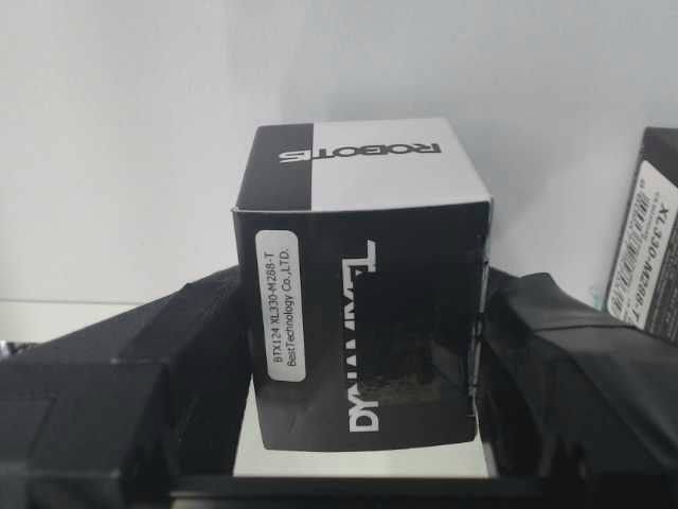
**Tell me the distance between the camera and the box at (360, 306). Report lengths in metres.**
0.132 m

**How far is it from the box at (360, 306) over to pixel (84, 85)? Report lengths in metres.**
0.101 m

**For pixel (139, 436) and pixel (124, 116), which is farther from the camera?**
Pixel (124, 116)

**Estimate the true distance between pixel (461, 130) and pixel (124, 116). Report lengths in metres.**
0.089 m

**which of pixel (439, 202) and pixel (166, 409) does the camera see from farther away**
Pixel (439, 202)

